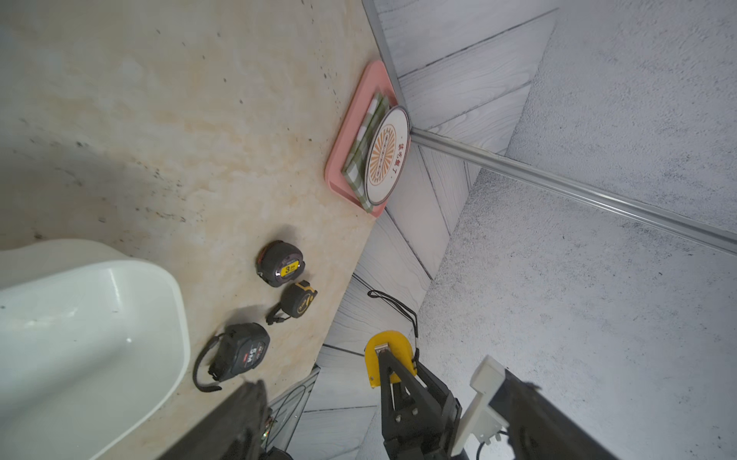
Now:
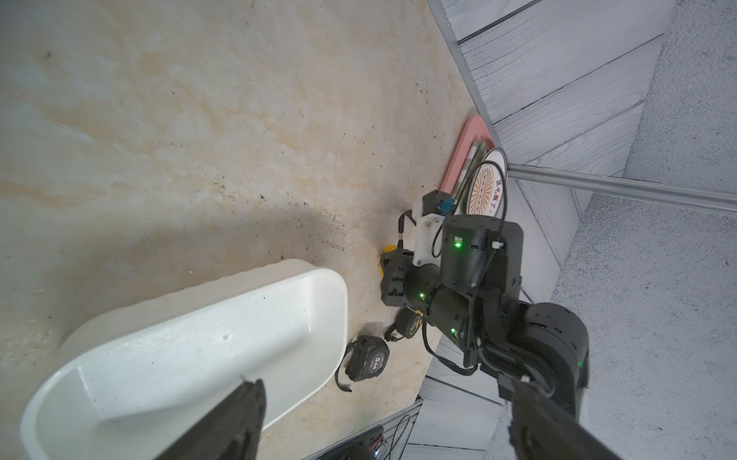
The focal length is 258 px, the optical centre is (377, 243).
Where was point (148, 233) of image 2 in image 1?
out of view
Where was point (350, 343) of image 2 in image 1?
[213, 337]
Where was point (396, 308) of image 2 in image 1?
[282, 286]
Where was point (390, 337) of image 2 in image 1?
[275, 318]
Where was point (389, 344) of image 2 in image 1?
[272, 328]
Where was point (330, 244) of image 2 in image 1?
[156, 213]
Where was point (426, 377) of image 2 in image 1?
[324, 346]
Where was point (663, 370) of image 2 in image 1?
[515, 323]
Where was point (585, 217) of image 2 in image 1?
[472, 190]
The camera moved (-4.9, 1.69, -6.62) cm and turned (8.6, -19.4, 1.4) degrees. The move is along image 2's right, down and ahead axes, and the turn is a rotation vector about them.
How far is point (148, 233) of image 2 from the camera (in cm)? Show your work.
In image 1: out of view, so can't triangulate
Estimated depth ≈ 21.2 cm
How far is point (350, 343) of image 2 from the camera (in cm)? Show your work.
In image 1: (213, 337)
Lens distortion: small
Without the rotation = (213, 337) rotated by (-8.6, 19.4, -1.4) degrees = (314, 370)
Disparity in x = 314 - 350 = -36 px
Pixels from centre = 314 - 377 = -63 px
Depth = (focal length × move right - pixels from centre × move ahead) / disparity = (258 × (-4.9) - (-63) × (-6.62)) / (-36) = (-1264.2 - 417.06) / (-36) = -1681.26 / (-36) = 46.7 cm
